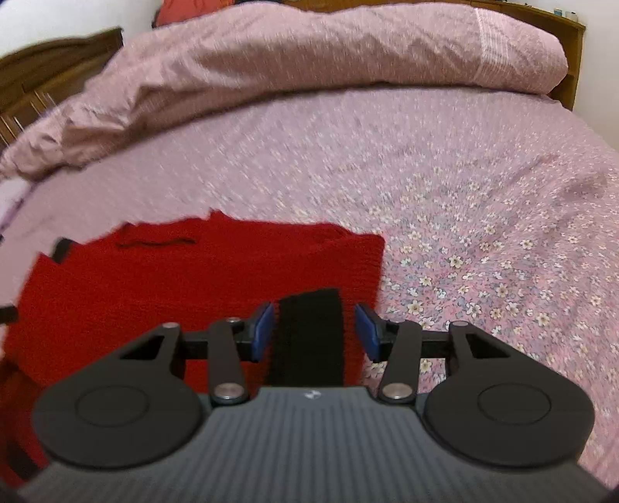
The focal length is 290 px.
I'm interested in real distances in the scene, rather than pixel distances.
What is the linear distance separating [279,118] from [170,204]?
249 millimetres

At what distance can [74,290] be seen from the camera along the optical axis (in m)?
0.23

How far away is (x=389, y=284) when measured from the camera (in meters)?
0.21

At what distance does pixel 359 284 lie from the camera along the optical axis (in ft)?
0.61

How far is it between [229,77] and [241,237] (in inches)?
16.88

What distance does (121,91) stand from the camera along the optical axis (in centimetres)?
53.5

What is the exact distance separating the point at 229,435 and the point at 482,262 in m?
0.22

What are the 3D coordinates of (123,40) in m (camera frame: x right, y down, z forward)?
(-1.452, -1.514, 1.419)

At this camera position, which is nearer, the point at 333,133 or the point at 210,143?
the point at 333,133

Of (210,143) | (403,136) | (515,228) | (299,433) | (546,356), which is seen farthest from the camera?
(210,143)

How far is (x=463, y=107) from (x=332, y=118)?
9.34 inches

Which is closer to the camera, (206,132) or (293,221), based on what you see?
(293,221)

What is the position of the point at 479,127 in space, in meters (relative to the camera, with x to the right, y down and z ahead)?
(0.254, -0.172, 0.364)

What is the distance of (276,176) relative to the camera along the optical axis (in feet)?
1.13

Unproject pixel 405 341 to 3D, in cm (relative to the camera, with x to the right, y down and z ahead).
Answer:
(2.8, 3.1, 8.1)

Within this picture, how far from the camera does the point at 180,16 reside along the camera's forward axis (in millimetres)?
1681

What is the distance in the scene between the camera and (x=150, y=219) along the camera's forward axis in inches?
12.96

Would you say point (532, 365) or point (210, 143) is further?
point (210, 143)

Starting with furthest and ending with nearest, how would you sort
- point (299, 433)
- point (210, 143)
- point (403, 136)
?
point (210, 143) > point (403, 136) > point (299, 433)

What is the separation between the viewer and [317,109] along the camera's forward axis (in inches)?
18.71

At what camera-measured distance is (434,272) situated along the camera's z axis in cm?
20.7

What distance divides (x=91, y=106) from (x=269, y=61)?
1.616 feet

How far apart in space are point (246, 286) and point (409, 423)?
17.7 cm
